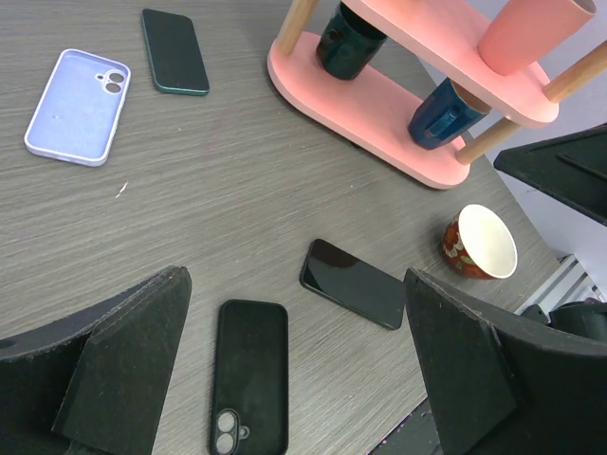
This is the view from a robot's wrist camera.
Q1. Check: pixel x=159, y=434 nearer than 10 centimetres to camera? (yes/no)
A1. no

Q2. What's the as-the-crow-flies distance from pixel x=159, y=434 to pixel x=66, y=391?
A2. 302 millimetres

